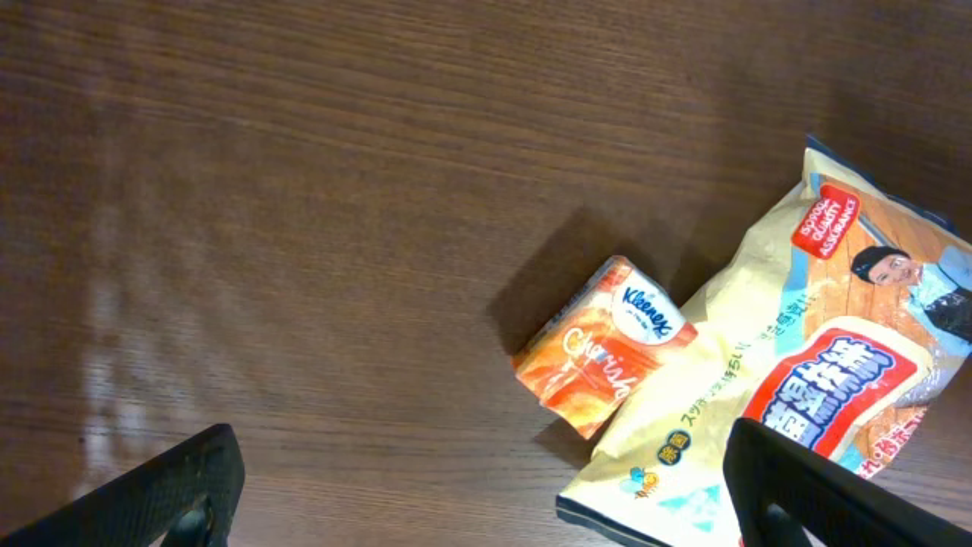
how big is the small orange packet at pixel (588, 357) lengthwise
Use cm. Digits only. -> 7.8
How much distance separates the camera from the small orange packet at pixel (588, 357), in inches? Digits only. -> 9.0
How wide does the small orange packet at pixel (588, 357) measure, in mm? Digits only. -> 49
